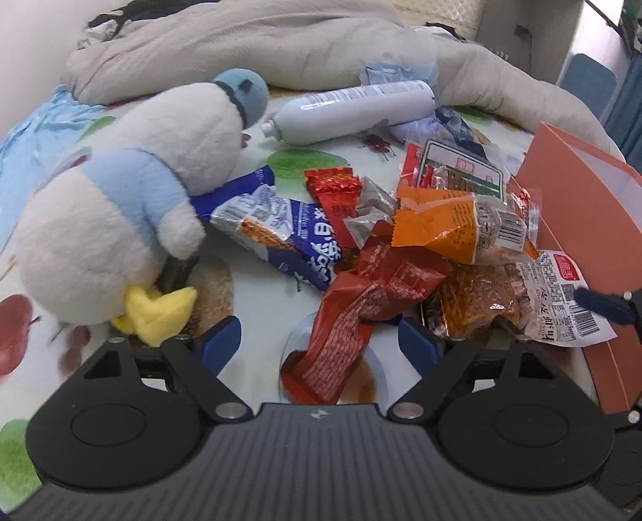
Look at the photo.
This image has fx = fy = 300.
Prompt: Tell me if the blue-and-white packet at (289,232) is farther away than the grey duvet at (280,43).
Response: no

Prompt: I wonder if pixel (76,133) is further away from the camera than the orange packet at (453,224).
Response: yes

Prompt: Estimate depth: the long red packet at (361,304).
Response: 179 mm

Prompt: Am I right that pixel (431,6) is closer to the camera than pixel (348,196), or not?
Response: no

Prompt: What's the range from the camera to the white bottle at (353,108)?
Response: 323 mm

